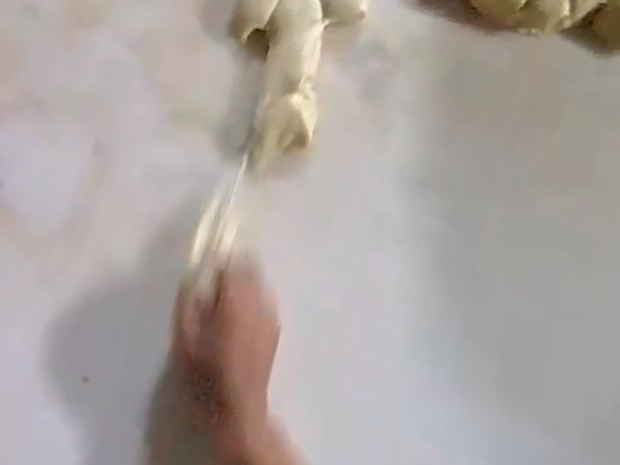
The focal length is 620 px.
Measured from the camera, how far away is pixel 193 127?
558 millimetres

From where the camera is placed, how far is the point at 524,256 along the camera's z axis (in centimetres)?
70.2

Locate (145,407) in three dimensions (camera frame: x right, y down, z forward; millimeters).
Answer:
(-134, 136, 493)

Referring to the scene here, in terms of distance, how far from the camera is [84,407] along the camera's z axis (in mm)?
479

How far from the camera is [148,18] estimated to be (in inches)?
22.54

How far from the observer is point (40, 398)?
0.467m

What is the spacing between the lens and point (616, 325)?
2.206 feet

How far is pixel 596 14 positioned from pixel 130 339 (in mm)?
514

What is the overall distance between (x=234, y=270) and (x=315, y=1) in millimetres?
256

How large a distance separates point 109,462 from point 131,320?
10.7 cm

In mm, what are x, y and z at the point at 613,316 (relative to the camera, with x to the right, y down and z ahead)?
(276, 74, 675)

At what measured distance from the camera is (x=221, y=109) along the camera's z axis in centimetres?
56.3

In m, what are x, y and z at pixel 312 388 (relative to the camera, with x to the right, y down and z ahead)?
(-0.006, 0.148, 0.642)

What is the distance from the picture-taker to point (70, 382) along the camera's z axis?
0.478 metres

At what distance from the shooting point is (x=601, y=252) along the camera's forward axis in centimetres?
69.0
